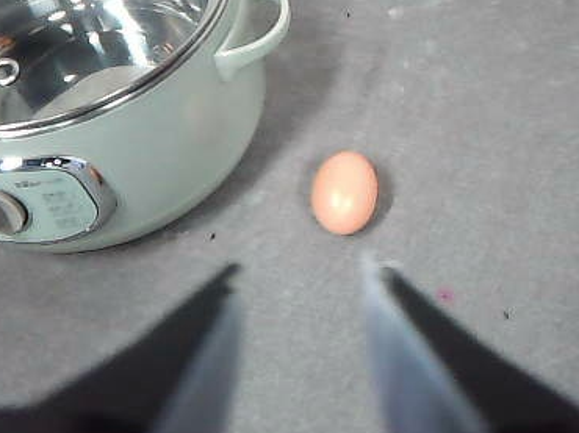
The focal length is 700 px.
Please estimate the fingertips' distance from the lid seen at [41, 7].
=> The straight-line distance between the gripper tips and the lid seen at [41, 7] is 44 centimeters.
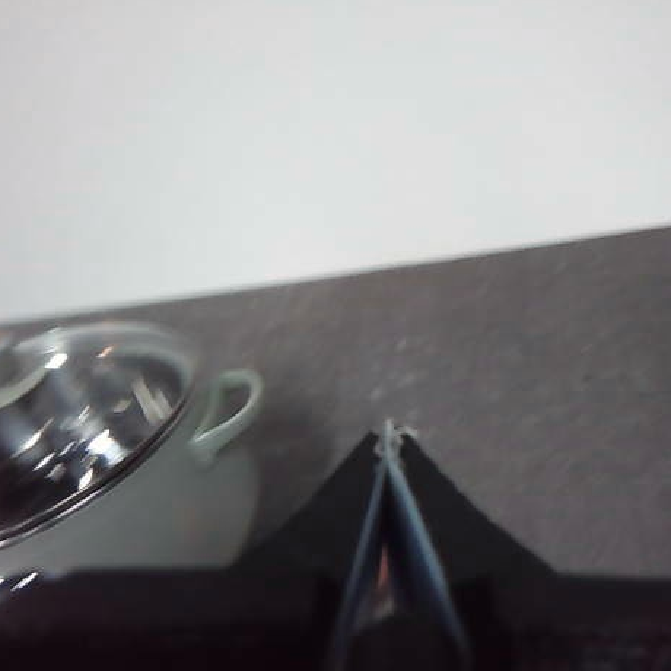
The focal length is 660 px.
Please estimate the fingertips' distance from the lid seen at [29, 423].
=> The straight-line distance between the gripper tips and the lid seen at [29, 423] is 43 centimeters.
